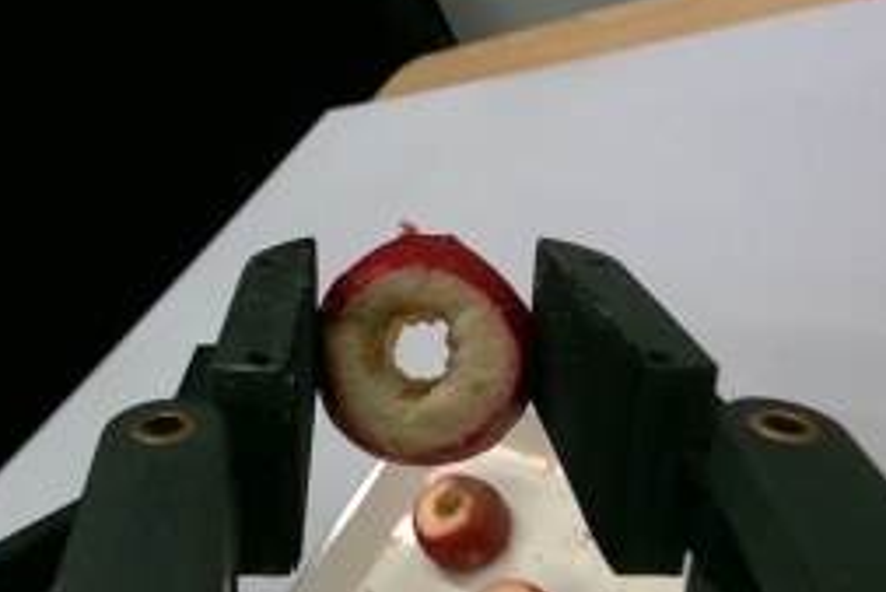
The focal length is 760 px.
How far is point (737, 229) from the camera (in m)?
0.271
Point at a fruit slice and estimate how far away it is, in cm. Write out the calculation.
Pixel: (425, 422)
Edges: (425, 236), (425, 464)
Size in pixels = 464 - 236 = 228 px
Real size: about 2.5 cm
Depth = focal length * real size / size in pixels = 760 * 2.5 / 228 = 8.3 cm
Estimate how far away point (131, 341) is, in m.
0.545
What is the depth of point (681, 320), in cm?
25.6
